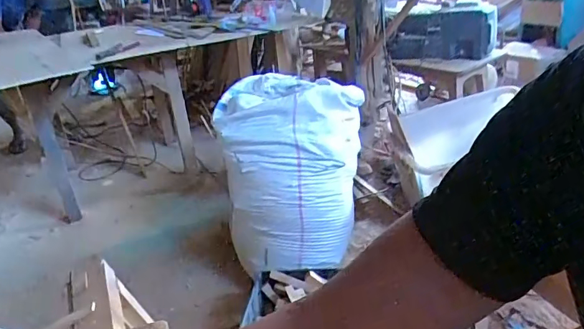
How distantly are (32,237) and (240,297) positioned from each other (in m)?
0.938

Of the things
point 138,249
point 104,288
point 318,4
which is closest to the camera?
point 104,288

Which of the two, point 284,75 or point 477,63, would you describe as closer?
point 284,75

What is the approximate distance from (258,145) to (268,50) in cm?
120.4

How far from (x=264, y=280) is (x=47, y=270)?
887 mm

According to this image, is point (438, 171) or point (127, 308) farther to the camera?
point (438, 171)

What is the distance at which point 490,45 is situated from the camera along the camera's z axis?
6.775 ft

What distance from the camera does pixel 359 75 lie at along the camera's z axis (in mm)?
1911

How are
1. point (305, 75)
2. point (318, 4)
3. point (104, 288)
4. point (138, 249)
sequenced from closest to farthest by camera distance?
1. point (104, 288)
2. point (138, 249)
3. point (318, 4)
4. point (305, 75)

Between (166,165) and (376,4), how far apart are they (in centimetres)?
134.2

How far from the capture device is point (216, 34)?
71.54 inches

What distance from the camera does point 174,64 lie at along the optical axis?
2095mm

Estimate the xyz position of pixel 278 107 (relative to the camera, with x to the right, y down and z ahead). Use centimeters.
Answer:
(-4.0, -17.1, 138.0)

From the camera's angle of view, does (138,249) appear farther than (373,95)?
No

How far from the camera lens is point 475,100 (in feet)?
6.331

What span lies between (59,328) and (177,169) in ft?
5.046

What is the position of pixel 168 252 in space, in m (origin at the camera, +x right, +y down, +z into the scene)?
(-0.495, 0.353, 1.844)

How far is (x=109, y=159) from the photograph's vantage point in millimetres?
2524

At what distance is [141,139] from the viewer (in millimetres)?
2662

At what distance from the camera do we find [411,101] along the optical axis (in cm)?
273.3

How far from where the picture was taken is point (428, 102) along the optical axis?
2.747 meters

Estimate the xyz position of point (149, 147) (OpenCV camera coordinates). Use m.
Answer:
(-0.800, -0.096, 2.576)

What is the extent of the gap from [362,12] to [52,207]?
162.6 centimetres
